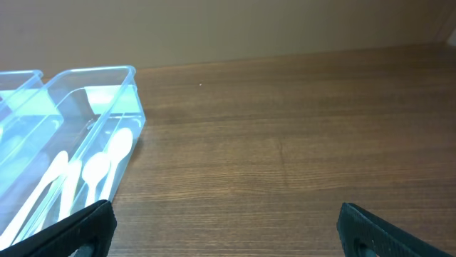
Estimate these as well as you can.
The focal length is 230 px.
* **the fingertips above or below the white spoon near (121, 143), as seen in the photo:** below
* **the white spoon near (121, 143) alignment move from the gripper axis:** left: 163 millimetres; down: 99 millimetres
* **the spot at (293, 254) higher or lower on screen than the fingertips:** lower
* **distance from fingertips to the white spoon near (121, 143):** 308 millimetres
